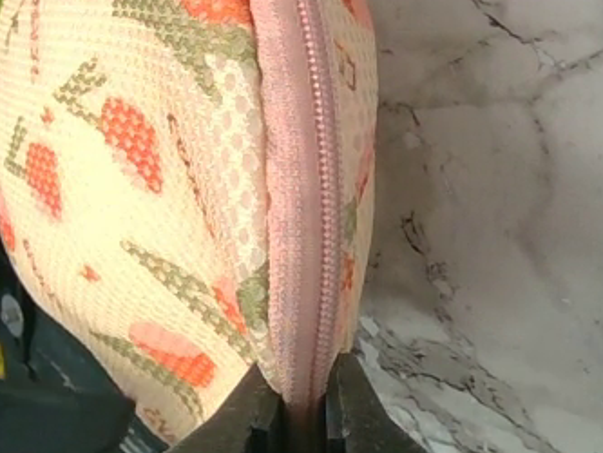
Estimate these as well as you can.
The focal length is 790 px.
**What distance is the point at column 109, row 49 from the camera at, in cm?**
Somewhere near 14.2cm.

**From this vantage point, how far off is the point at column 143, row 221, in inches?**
It's about 6.1in away.

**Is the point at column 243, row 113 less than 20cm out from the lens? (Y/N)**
Y.

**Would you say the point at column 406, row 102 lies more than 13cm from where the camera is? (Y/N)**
Y.

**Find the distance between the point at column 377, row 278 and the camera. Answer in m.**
0.258m, roughly.

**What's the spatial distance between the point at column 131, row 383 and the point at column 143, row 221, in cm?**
The distance is about 6.4cm.

